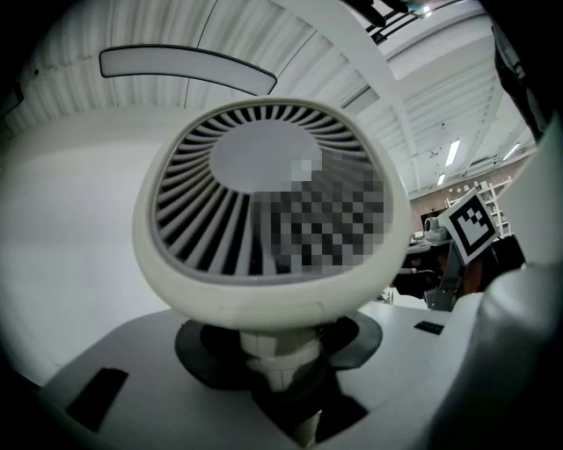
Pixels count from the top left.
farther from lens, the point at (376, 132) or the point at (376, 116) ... The point at (376, 132)
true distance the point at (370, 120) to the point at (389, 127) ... 1.1 feet
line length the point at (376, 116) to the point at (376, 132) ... 0.8 feet
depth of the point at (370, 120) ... 4.3 feet
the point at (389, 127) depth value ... 4.4 feet
